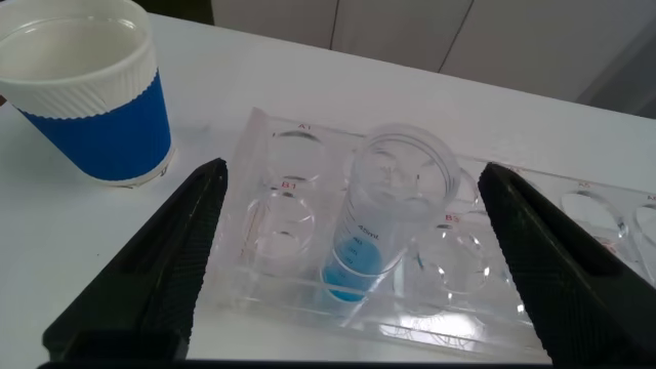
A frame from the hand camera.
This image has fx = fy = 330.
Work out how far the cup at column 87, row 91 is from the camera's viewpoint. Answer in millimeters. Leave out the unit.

146

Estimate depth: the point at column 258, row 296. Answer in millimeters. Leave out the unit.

186

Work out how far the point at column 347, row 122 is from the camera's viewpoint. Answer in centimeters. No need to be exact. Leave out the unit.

27

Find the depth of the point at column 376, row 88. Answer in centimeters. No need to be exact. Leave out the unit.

30

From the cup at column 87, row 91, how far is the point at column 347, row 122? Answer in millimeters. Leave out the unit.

180

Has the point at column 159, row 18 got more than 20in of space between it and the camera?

No.

